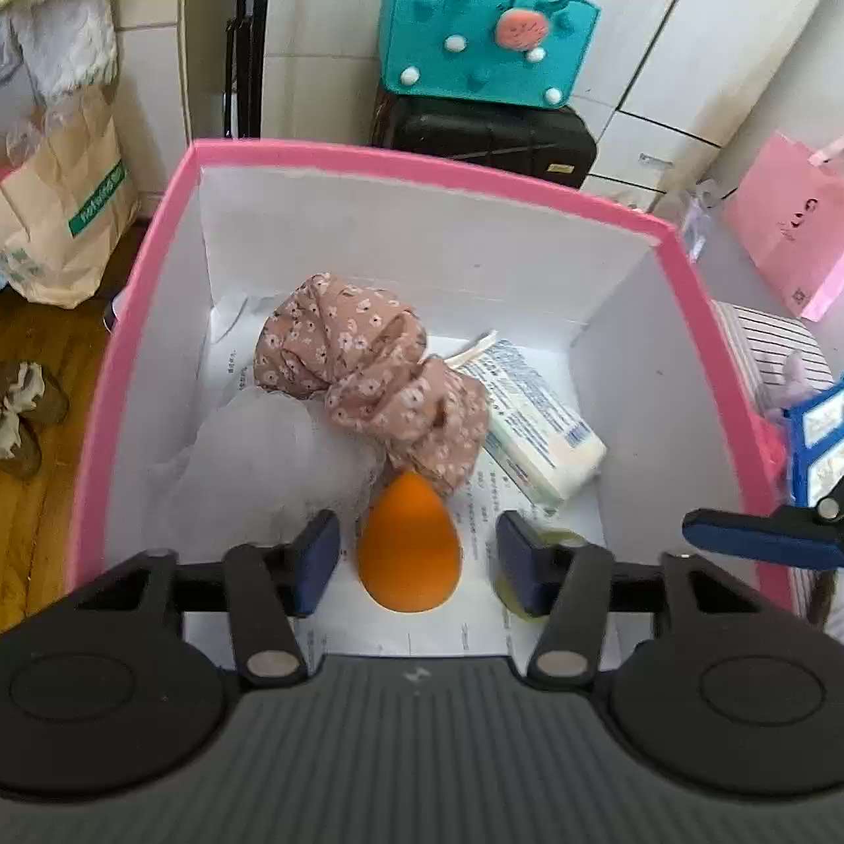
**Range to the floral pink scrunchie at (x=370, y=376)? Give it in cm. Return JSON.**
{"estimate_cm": 17.3}

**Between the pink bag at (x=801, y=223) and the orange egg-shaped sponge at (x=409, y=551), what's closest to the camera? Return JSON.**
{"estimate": "orange egg-shaped sponge"}

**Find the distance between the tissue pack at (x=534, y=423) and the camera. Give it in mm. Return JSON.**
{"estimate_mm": 225}

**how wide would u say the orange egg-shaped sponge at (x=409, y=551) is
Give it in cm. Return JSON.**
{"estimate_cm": 3.9}

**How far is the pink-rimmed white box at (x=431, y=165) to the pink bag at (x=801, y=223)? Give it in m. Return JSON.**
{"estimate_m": 0.914}

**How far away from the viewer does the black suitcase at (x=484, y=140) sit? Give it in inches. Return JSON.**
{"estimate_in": 25.4}

